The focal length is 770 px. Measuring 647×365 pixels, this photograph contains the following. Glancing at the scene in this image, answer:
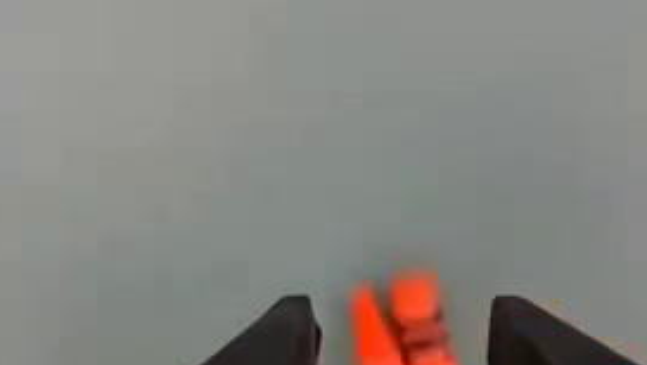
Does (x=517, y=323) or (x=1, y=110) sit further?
(x=1, y=110)

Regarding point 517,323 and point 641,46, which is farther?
point 641,46

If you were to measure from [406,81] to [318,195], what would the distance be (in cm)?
2.5

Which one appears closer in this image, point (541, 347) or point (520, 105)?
point (541, 347)

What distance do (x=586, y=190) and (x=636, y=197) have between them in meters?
0.010

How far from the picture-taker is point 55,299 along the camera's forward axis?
128 millimetres

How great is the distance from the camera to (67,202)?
0.423 feet

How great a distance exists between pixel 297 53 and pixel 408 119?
0.075 feet

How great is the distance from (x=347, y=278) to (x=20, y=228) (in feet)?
0.184

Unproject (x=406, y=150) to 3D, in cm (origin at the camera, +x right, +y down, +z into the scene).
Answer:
(1.5, -0.6, 13.7)

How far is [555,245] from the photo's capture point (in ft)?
0.462

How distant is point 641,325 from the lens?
0.470 feet

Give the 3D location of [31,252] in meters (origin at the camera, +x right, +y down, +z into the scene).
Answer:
(-0.049, 0.012, 0.128)

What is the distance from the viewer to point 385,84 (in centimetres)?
13.6

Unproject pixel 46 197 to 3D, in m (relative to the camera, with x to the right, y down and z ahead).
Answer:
(-0.046, 0.003, 0.128)

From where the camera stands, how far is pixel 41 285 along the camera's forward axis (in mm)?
128

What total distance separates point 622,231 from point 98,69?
3.87 inches

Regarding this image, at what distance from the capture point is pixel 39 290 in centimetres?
12.8

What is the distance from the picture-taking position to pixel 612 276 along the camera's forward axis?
14.2cm

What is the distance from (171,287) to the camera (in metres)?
0.132

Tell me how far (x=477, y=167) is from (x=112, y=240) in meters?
0.065
